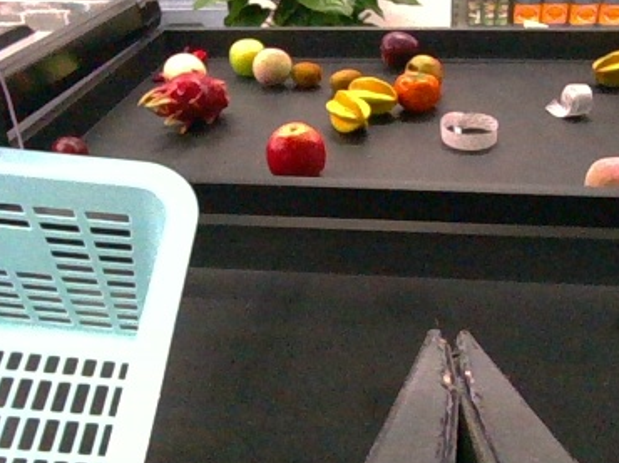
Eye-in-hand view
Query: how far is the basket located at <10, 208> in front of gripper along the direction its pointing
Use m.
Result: 0.29 m.
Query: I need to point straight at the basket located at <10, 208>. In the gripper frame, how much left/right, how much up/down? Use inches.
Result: 10 in to the left, 6 in down.
